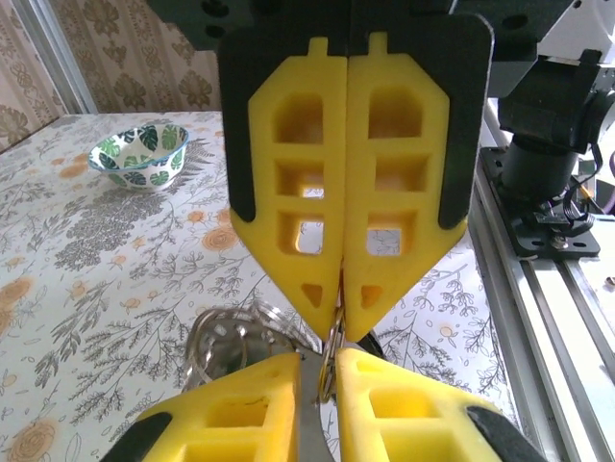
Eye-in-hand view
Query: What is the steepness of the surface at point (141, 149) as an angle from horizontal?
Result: approximately 64 deg
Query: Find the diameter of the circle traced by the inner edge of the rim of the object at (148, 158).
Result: approximately 110 mm
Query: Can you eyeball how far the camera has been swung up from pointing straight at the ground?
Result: approximately 51 deg
